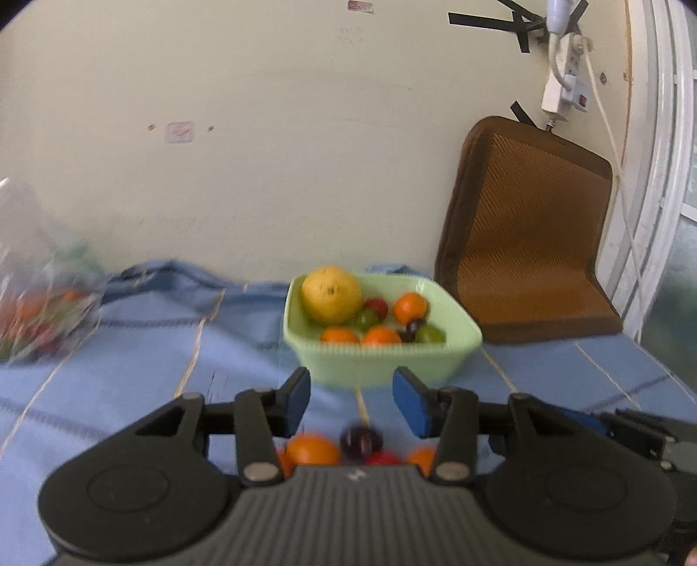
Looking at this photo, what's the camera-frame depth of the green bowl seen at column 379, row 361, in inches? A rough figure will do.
I'd estimate 10 inches.

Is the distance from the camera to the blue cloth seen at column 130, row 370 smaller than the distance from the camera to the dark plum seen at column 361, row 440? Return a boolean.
false

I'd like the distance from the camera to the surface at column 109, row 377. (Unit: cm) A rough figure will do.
It's roughly 23 centimetres from the lens.

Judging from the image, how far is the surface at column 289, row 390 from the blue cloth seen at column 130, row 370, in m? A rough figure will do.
Straight line: 0.23 metres.

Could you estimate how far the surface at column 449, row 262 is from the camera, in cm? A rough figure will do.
44 centimetres from the camera.

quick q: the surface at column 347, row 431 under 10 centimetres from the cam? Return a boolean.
false

